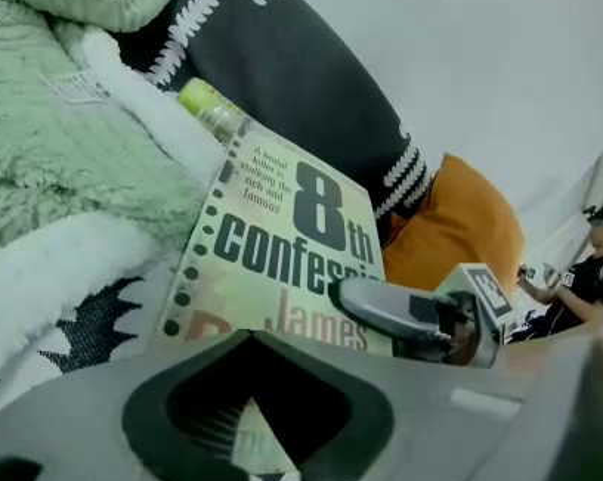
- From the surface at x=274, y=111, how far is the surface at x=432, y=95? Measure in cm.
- ~48.1 cm
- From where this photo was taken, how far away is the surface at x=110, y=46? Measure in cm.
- ~12.0 cm
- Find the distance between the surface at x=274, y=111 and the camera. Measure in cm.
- ~39.4 cm
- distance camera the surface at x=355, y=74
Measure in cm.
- ~42.7 cm
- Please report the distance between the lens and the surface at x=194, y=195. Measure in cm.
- ~13.7 cm
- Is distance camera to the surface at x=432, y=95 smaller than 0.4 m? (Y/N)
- N
